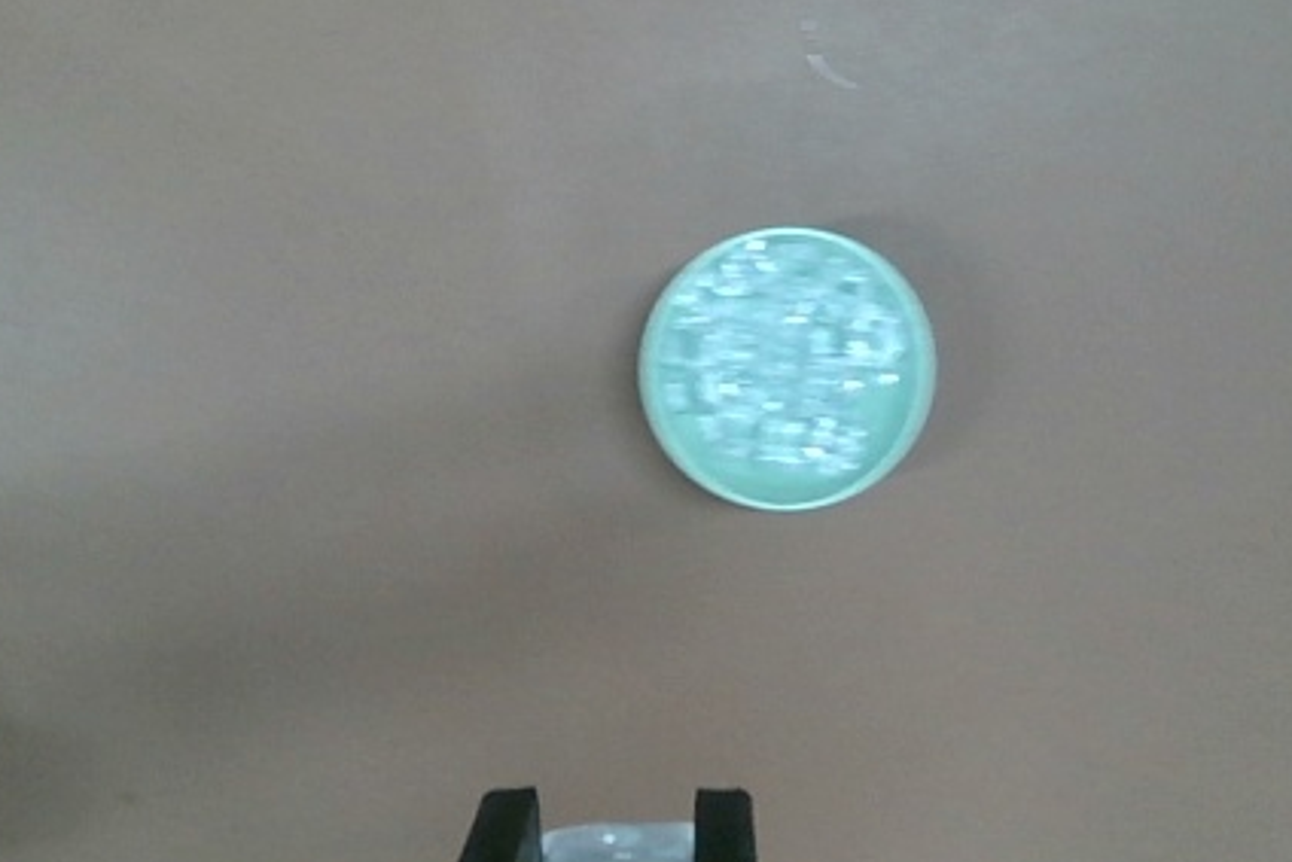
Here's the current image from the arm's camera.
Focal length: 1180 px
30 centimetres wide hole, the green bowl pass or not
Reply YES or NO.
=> YES
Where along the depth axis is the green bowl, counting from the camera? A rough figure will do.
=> Maybe 57 centimetres.
